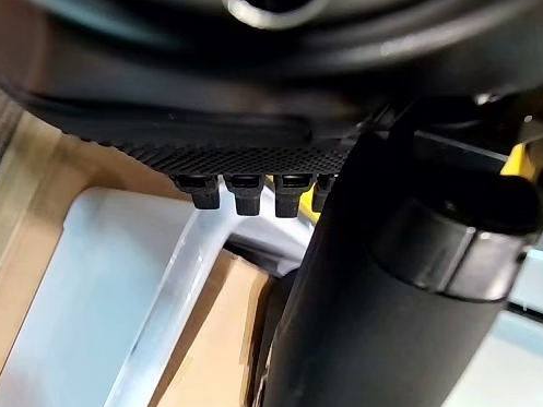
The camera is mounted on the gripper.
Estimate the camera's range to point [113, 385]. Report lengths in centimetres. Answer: 25.7 centimetres
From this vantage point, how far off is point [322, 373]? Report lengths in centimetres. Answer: 6.9 centimetres
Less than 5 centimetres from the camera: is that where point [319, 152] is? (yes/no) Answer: no
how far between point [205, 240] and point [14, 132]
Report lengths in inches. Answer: 17.7 inches
